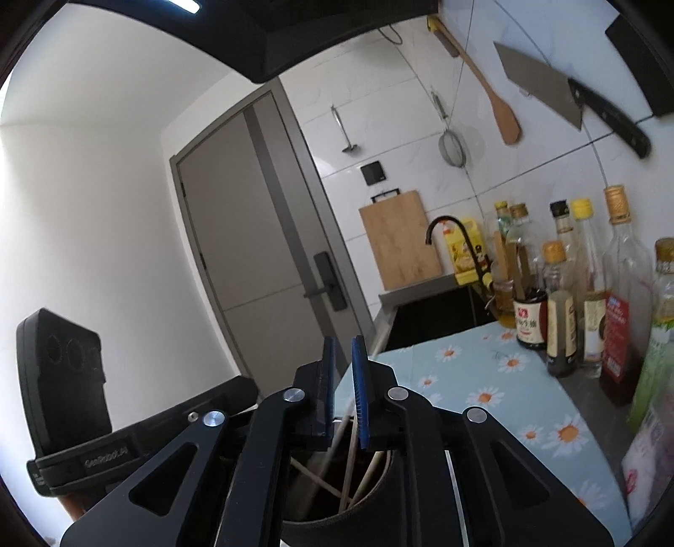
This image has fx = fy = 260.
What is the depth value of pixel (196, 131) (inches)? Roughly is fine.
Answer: Estimated at 50in.
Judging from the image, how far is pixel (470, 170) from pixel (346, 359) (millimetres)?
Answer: The distance is about 1037mm.
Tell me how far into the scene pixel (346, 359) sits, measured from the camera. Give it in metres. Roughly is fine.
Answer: It's 1.27m away.
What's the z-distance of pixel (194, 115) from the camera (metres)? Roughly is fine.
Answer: About 1.24m from the camera.
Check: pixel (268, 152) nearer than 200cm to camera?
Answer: Yes
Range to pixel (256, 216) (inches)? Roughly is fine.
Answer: 50in.
